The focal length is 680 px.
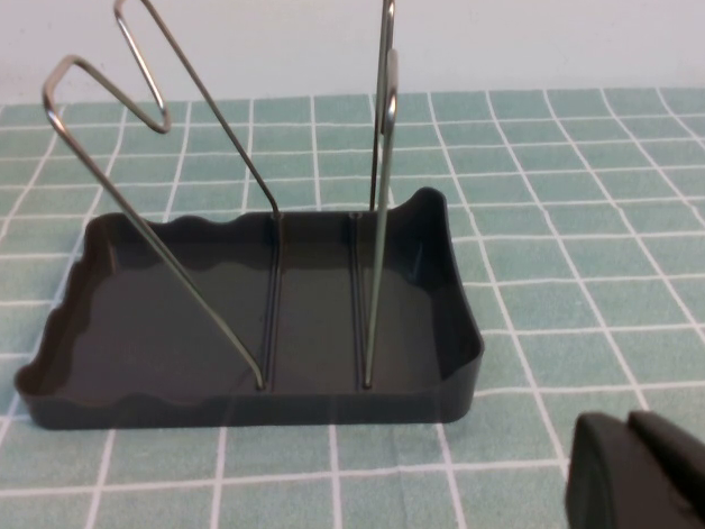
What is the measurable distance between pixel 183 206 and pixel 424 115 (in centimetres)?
23.5

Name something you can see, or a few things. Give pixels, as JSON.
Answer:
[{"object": "rack", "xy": [219, 333]}]

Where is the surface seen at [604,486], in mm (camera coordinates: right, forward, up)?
(35, 96, -31)

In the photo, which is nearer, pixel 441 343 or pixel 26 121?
pixel 441 343

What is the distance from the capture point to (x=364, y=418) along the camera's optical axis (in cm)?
32.2

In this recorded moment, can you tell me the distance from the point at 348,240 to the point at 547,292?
0.411ft

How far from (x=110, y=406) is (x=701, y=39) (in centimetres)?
60.9

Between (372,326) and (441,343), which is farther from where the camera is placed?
(441,343)

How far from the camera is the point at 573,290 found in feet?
1.36

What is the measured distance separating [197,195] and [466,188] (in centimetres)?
19.6

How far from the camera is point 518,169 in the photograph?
53.0 cm

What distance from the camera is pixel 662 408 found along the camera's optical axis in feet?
1.13

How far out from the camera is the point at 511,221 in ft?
1.54

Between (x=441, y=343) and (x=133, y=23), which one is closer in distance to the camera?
(x=441, y=343)

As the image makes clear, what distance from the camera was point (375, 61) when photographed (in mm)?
610

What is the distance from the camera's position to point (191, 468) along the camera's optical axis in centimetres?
30.2

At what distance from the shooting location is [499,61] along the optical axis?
24.61 inches

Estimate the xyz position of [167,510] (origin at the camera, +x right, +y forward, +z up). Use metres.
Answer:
(-0.077, 0.286, -0.103)
